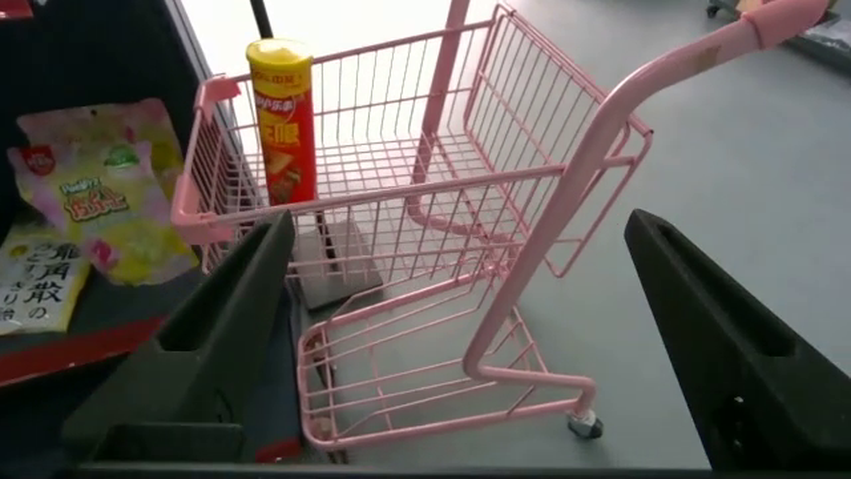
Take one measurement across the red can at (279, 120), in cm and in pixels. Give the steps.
Physical size ≈ 6.2 cm
Edges: (258, 124), (313, 115)
Size in pixels = sqrt((313 - 258)^2 + (124 - 115)^2) = 56 px
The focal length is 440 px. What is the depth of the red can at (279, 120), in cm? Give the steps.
Distance from the camera = focal length * physical size / size in pixels = 440 * 6.2 / 56 = 48.7 cm
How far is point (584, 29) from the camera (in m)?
2.486
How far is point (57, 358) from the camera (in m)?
0.580
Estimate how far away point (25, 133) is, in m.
0.578
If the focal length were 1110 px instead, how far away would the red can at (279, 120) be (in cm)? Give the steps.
Distance from the camera = focal length * physical size / size in pixels = 1110 * 6.2 / 56 = 122.9 cm
